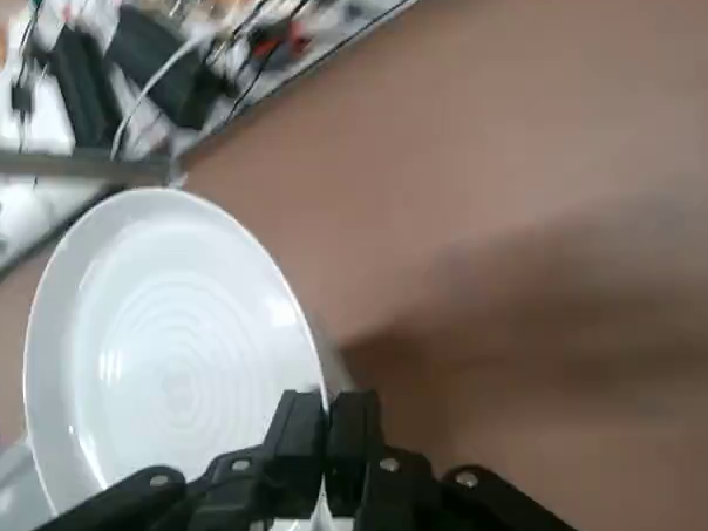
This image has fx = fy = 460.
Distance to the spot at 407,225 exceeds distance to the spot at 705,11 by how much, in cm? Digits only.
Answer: 18.4
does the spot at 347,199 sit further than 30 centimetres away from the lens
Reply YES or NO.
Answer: YES.
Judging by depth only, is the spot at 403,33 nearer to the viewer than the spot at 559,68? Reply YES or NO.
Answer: NO.
